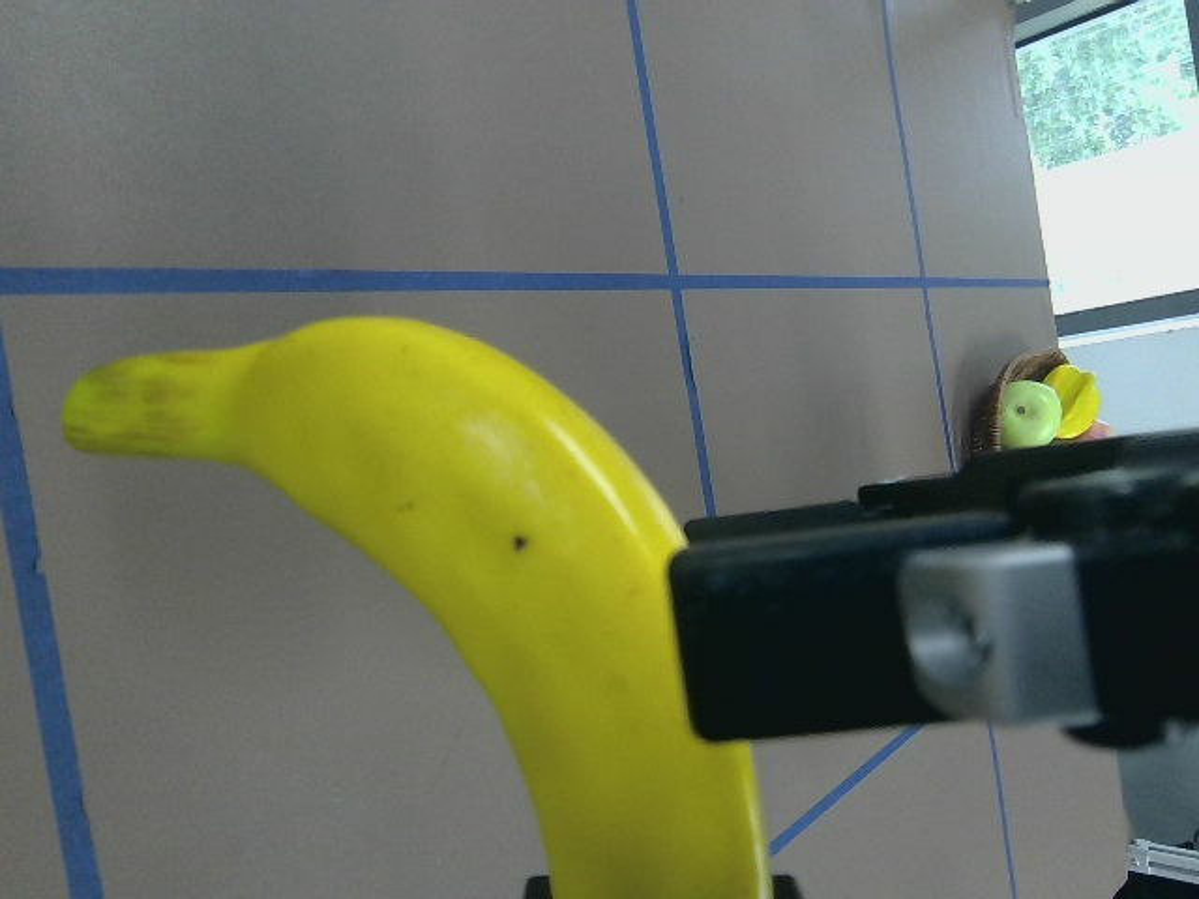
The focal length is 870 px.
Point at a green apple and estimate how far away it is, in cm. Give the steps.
Position in the image: (1031, 407)
Opposite edges: (1001, 414), (1061, 414)
Span in the image = 1061 − 1001 = 60 px
True span ≈ 6.0 cm
Depth = focal length × true span / span in the image = 870 × 6.0 / 60 = 87.0 cm
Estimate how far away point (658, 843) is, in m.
0.12
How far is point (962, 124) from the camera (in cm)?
99.0
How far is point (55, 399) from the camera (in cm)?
31.8
